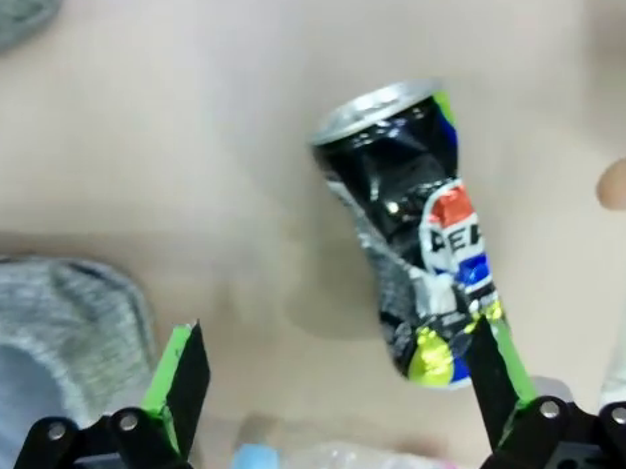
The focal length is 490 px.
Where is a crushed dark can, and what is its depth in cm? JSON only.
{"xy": [385, 148], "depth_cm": 14.3}
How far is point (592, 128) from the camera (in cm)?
19.5
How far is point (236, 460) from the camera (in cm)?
20.7
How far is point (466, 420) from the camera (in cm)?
23.3
